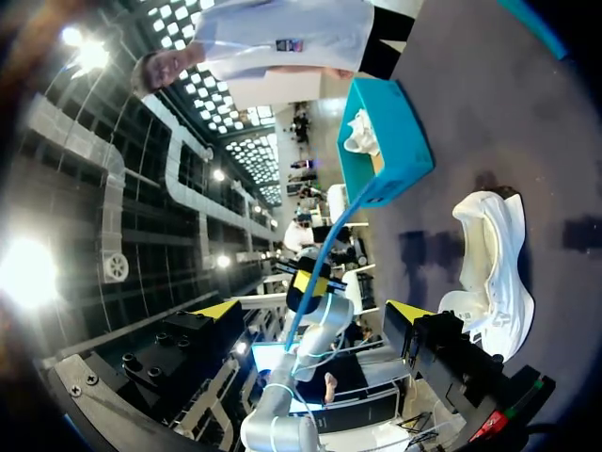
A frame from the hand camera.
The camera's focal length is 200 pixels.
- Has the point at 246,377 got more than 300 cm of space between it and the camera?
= yes
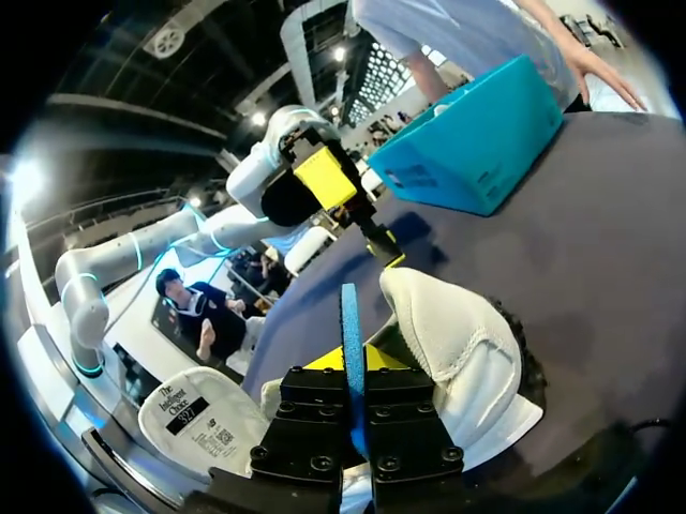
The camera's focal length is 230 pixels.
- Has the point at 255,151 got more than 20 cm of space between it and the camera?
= yes
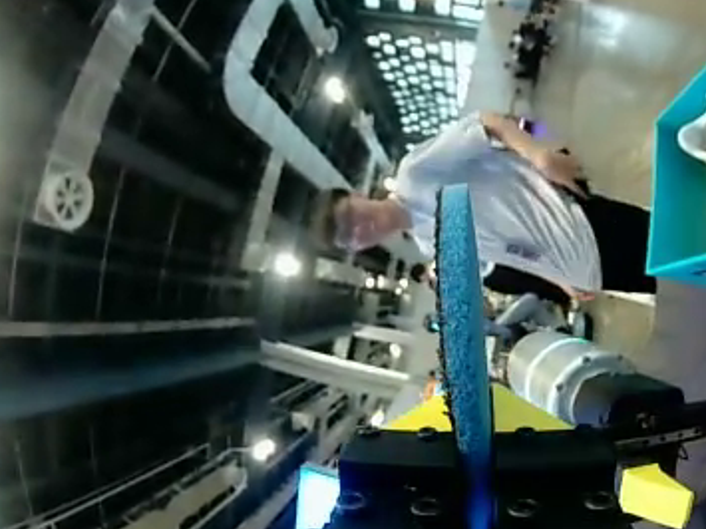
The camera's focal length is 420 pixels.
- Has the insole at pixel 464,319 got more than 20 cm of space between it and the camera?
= no
